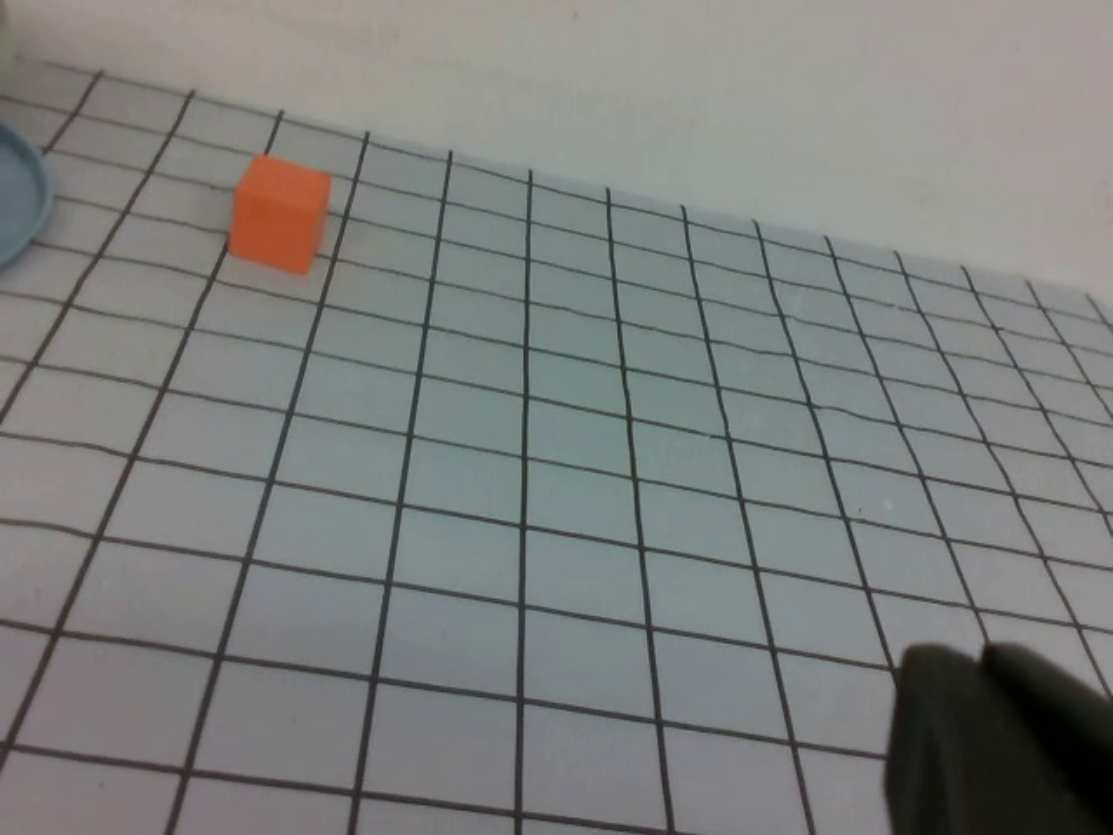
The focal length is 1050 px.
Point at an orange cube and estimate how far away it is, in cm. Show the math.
Position in the image: (280, 204)
Edge pixels: (263, 263), (293, 163)
Size in pixels = sqrt((293 - 263)**2 + (263 - 163)**2) = 104 px
Real size ~ 4.7 cm
Depth = focal length * real size / size in pixels = 1050 * 4.7 / 104 = 47.5 cm
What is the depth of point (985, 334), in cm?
62.5
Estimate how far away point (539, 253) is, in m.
0.548
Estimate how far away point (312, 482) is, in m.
0.389
